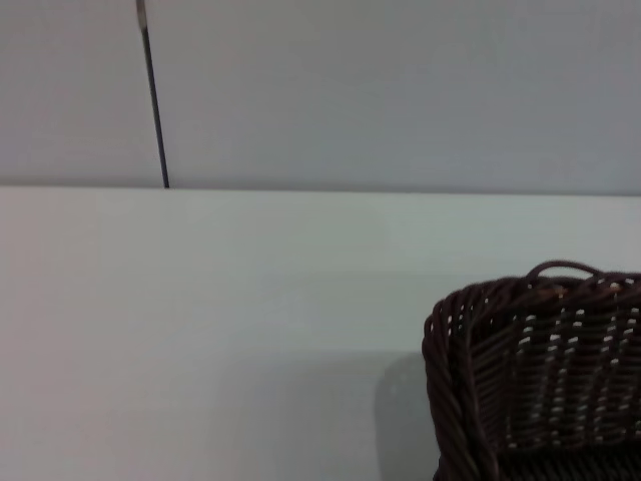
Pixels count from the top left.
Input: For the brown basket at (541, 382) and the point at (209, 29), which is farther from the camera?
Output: the point at (209, 29)
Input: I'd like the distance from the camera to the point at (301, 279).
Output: 0.501 metres
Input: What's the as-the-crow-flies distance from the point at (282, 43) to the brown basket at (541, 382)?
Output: 0.318 metres
